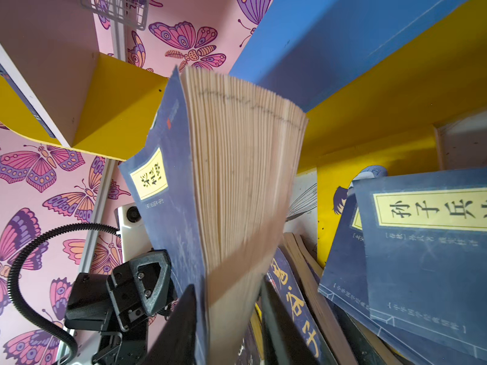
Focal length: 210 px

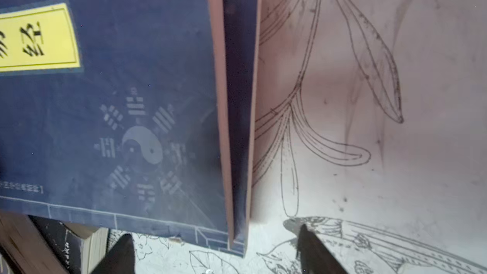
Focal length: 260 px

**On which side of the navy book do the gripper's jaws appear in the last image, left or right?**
Right.

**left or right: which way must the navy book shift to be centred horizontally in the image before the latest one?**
Left.

